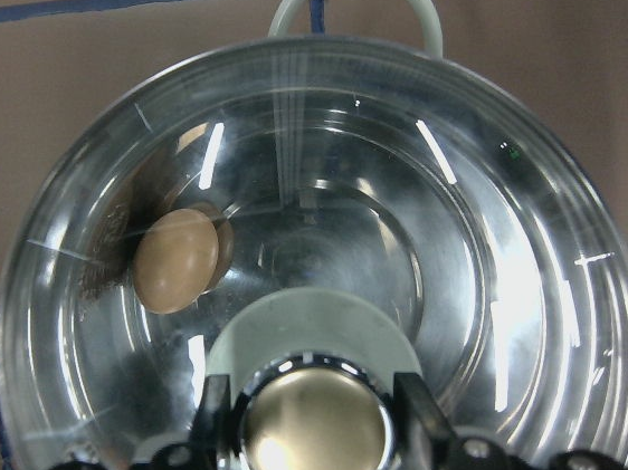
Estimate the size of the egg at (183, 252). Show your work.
Physical size ≈ 5.4 cm
Edges: (139, 297), (213, 223)
Apparent size = √((213 - 139)² + (297 - 223)²) = 105 px
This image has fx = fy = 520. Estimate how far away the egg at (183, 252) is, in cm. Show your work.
Depth = focal length × physical size / apparent size = 520 × 5.4 / 105 = 26.7 cm
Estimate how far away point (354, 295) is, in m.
0.30
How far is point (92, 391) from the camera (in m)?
0.24
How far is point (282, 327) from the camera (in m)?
0.17
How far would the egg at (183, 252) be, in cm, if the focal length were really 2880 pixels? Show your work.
Depth = focal length × physical size / apparent size = 2880 × 5.4 / 105 = 148.1 cm
